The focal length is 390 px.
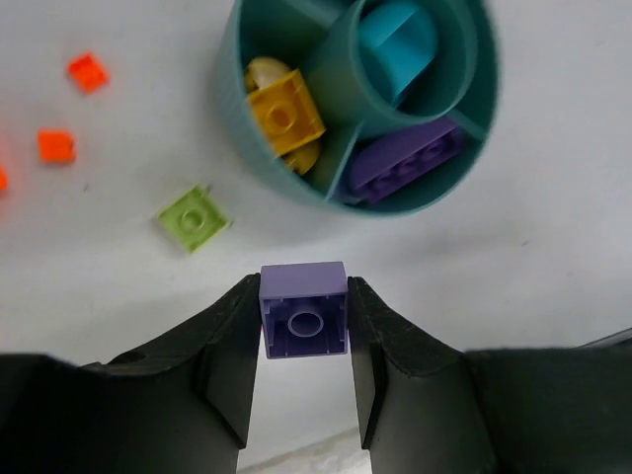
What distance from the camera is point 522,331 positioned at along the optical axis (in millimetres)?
376

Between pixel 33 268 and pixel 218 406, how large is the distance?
201 mm

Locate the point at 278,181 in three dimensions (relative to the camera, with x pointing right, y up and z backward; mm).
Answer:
(-21, 32, -201)

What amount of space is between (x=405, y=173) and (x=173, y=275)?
0.160 m

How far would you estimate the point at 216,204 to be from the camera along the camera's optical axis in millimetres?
257

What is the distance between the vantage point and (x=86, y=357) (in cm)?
23.8

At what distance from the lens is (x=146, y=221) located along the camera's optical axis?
0.242 m

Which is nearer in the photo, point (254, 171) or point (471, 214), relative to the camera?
point (254, 171)

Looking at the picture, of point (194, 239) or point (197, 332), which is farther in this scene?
point (194, 239)

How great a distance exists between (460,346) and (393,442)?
0.308 meters

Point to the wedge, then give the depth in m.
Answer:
(403, 159), 0.211 m

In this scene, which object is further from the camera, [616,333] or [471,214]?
[616,333]

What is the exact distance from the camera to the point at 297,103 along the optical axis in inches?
7.35

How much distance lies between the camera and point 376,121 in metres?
0.177

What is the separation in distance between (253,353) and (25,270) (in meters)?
0.178

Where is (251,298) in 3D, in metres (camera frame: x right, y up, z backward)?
(-0.022, -0.018, -0.123)

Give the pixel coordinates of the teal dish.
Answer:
(229, 118)

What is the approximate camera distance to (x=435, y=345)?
81 mm

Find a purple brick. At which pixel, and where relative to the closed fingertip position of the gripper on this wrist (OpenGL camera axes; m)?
[305, 321], offset (0.001, -0.014, 0.002)

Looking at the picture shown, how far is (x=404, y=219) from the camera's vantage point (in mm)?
311
